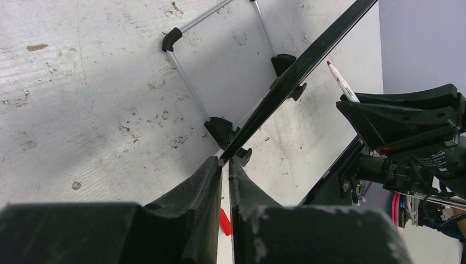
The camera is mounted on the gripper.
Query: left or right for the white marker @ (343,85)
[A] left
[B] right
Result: [B]
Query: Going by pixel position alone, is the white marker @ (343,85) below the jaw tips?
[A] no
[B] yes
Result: [A]
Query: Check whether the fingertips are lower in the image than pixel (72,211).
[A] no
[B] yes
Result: [A]
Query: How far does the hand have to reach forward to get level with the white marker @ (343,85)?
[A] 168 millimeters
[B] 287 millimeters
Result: [A]
